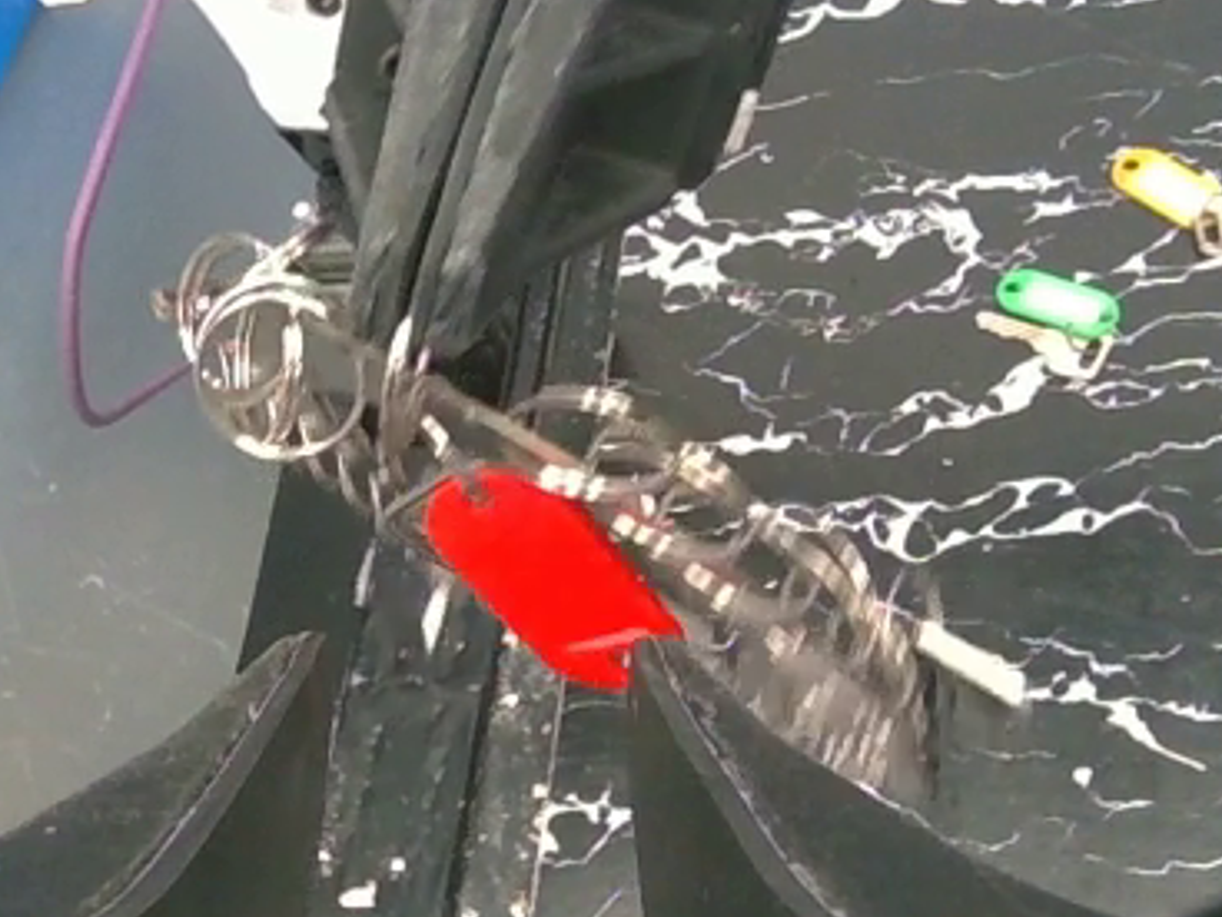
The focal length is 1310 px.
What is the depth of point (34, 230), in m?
0.757
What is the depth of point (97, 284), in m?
0.722
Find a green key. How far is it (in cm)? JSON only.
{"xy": [1054, 300], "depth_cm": 53.2}
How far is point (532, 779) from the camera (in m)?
0.527
